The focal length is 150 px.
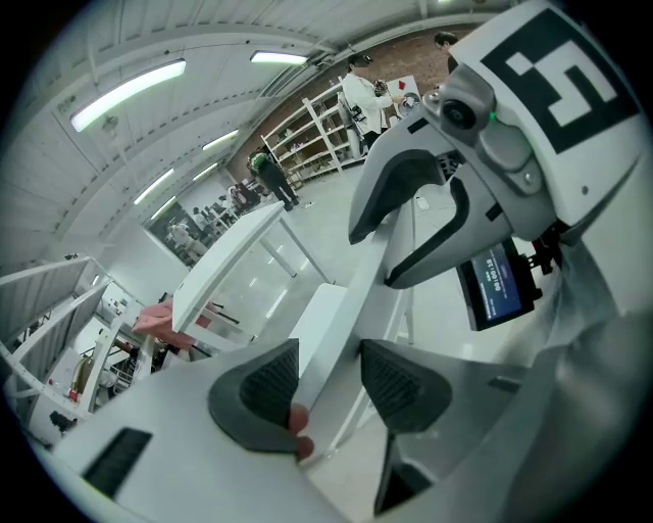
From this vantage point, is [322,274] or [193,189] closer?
[322,274]

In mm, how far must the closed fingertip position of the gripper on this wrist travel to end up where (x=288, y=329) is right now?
1250

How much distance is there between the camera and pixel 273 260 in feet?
6.831

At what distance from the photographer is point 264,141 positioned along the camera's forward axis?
12.767ft

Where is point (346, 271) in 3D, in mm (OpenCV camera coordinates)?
(166, 85, 1345)

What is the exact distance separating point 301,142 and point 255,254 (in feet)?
12.109

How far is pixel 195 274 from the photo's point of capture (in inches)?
30.18

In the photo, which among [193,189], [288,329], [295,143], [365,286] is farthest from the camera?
[193,189]

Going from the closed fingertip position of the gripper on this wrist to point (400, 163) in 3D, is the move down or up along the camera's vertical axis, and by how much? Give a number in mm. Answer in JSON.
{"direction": "up", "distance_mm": 124}

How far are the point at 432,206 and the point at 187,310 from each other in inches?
79.74

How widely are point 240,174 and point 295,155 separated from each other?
3.285m

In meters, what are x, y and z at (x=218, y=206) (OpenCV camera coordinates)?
(-3.552, -1.794, 4.260)

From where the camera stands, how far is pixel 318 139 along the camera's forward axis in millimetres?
3410

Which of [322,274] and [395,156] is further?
[322,274]

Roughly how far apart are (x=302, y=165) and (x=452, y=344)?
5270 millimetres

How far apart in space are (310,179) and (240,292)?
14.070 ft

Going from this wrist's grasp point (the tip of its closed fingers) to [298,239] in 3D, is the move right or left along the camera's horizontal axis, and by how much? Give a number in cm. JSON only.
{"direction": "left", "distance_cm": 19.6}

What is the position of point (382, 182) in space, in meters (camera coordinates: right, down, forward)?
(0.040, -0.058, 0.102)

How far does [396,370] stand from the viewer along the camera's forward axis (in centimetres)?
6.6

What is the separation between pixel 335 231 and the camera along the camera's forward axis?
1862 mm

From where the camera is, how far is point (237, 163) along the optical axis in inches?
207.03

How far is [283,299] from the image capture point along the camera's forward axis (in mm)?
1467

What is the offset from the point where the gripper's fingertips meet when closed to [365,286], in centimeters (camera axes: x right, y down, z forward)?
(2.2, -3.4, 1.0)

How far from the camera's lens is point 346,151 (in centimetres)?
371.0

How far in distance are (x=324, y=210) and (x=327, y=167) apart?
2.335m

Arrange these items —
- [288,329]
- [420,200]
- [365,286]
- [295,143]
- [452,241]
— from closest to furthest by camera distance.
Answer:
[452,241]
[365,286]
[288,329]
[420,200]
[295,143]

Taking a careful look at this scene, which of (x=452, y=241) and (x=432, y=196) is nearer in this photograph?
(x=452, y=241)
